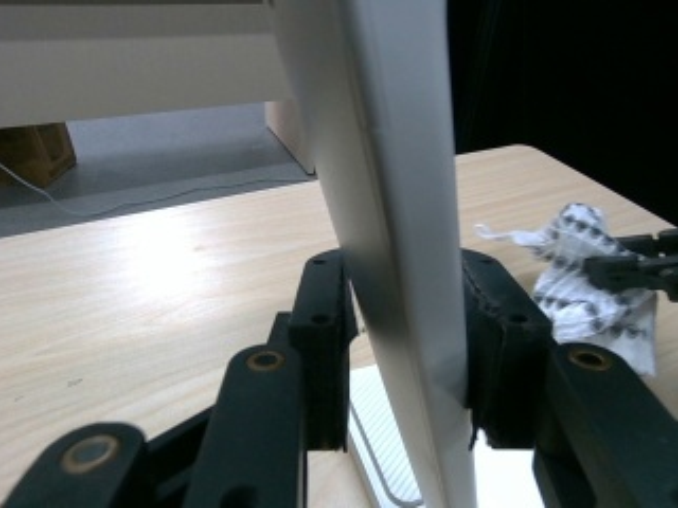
**How far does the cloth at pixel (x=590, y=316) lie from the point of view of this shot? In m, please. A rough figure will do.**
Looks like 0.32 metres.

**Please determine how far apart the spot at (x=172, y=197) and the cloth at pixel (x=590, y=316) are. In m, please. A rough figure will do.**
That's roughly 1.69 metres.

**What is the depth value of the spot at (x=168, y=115)? In m, please. A rough figure will do.**
Its depth is about 2.42 metres.

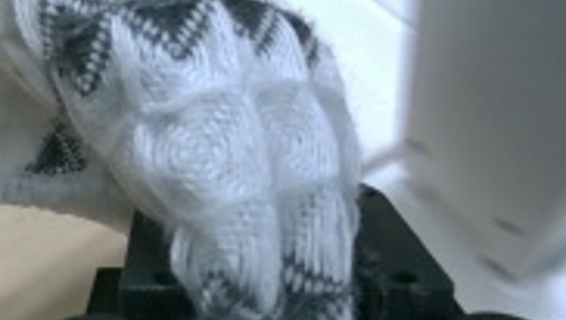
**How far does the spot at (x=483, y=284) lie from the point of view of this shot? In m, please. A rough figure will do.**
Looks like 0.16 metres.

**Please determine how far apart the spot at (x=471, y=250) and the white cloth at pixel (x=166, y=122) are. In m, please. A rough figure will do.**
That's roughly 0.11 metres.

**What is the depth value of the white cloth at pixel (x=166, y=122)? In m, please. A rough figure will do.**
Its depth is about 0.07 metres.

